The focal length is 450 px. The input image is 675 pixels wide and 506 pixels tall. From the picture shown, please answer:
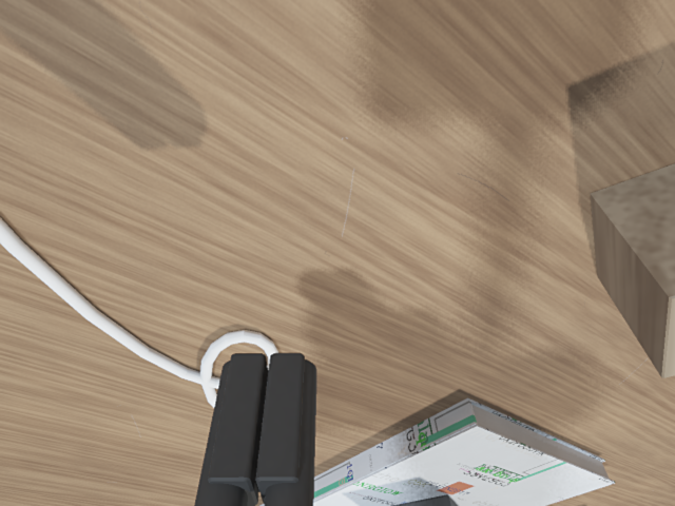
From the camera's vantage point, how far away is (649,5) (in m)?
0.102

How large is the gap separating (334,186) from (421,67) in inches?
1.59

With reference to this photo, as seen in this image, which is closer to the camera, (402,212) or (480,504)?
(402,212)

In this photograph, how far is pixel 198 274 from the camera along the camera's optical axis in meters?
0.156

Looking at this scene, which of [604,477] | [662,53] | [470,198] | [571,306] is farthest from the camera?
[604,477]

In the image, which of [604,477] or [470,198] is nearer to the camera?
[470,198]

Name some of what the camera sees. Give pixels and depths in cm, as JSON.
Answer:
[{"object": "book", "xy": [464, 465], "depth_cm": 25.2}]

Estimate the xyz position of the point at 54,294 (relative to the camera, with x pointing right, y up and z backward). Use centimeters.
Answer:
(-10.1, -1.5, -15.9)

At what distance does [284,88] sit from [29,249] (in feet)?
0.322

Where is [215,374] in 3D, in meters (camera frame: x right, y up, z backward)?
(-0.055, -0.055, -0.201)

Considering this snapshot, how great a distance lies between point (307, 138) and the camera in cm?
12.2

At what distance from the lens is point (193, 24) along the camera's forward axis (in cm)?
10.0

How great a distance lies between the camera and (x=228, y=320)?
175 mm

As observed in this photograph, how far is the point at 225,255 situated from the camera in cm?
15.0

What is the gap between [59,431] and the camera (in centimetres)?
23.1

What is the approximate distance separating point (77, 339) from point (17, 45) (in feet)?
0.382

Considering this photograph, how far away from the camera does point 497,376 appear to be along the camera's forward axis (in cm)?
21.5

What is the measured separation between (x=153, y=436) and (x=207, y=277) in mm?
134
